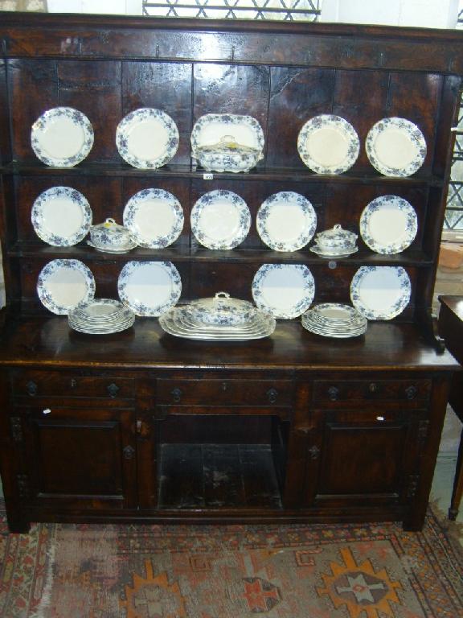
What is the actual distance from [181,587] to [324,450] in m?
0.77

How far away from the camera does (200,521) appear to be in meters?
2.65

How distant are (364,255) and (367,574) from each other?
1.31m

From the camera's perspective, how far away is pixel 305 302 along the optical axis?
284 centimetres

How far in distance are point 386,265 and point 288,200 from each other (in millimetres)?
510

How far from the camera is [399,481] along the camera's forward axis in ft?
8.64

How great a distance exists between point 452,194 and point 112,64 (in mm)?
1740

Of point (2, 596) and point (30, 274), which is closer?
point (2, 596)

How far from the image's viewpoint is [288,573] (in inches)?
97.7

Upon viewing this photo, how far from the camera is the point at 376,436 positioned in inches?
100

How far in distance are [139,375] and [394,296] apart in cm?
124

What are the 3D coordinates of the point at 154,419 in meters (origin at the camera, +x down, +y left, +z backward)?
(0.44, 0.30, -2.47)

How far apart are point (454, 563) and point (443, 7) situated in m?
2.32

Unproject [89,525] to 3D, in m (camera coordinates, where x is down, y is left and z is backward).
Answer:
(0.93, 0.61, -2.68)

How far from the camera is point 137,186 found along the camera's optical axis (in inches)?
106

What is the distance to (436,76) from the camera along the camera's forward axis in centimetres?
256

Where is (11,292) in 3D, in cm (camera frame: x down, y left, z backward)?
(-7, 95, -270)

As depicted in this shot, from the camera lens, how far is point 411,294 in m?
2.87

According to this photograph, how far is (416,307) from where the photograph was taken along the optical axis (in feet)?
9.30
